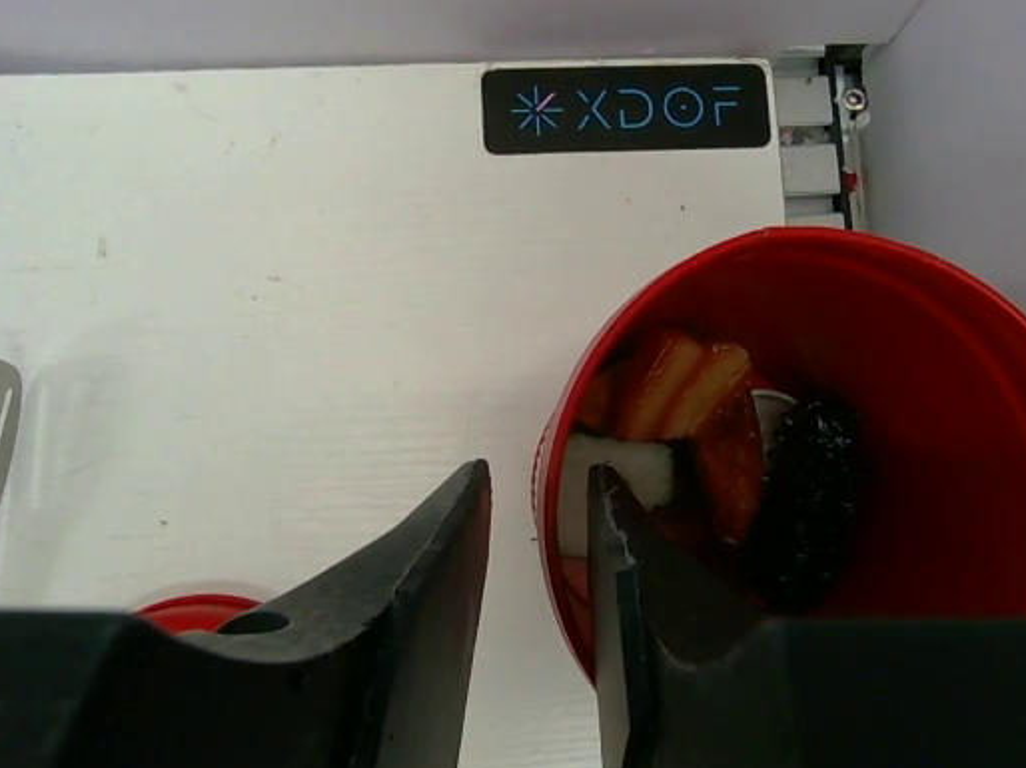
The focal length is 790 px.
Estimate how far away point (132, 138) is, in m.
0.289
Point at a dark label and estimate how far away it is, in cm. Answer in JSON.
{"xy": [597, 106], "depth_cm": 30.1}
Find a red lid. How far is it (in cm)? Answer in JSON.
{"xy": [198, 611], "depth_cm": 27.0}
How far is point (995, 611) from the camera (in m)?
0.168
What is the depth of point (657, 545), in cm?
10.2
